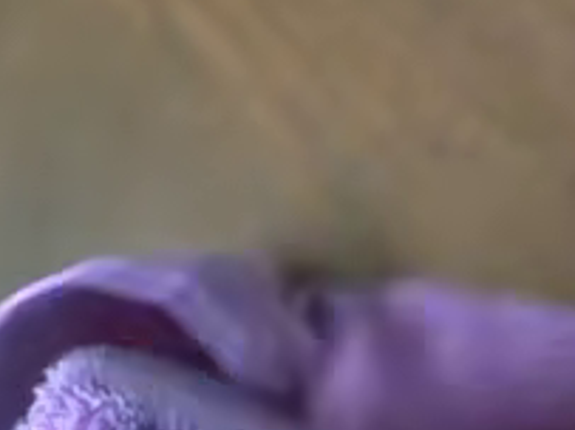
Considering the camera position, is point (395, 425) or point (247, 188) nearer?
point (395, 425)

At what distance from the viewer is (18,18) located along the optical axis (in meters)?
0.37

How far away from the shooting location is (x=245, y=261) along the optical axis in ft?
1.07

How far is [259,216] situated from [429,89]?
73 millimetres

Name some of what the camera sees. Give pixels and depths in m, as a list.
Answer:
- purple cloth (400,411): 0.300 m

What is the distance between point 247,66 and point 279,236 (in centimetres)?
6.7

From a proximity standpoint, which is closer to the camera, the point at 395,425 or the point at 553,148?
the point at 395,425

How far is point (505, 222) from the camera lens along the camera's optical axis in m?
0.33

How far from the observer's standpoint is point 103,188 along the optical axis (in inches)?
13.45

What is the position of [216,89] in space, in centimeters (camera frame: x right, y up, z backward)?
(-2.7, 4.7, -35.0)

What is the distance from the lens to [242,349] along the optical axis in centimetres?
27.5

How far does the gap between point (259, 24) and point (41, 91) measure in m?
0.09

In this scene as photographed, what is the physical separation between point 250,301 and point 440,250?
6.8 cm

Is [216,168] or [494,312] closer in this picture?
[494,312]

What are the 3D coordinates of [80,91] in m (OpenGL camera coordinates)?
(-0.081, 0.049, -0.355)

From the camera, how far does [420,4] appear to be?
1.154ft

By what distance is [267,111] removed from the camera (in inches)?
13.59

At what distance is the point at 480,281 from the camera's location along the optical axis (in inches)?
12.61
